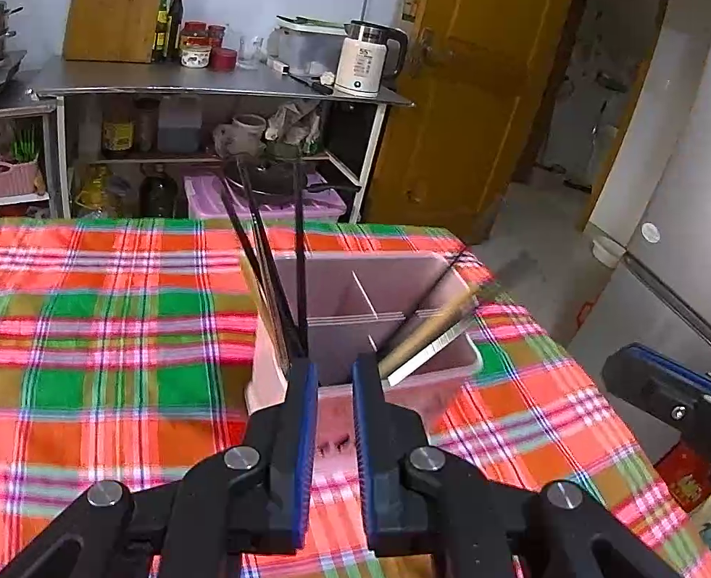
Q: Work out whether pixel [427, 175] or pixel [592, 96] is the more distant one.
A: Pixel [592, 96].
Q: Work out how far pixel [222, 102] is from the camera's viewpoint. (Unit: metres)
A: Approximately 1.52 metres.
Q: Guess how far pixel [233, 435] is from the lens. (Unit: metres)
A: Approximately 0.33 metres.
Q: pixel [152, 89] further than 0.51 metres from cam
Write 1 for yes and 0 for no.
A: 1
Q: Guess how far pixel [509, 67] is from the lens. (Unit: metres)
A: Approximately 1.65 metres.
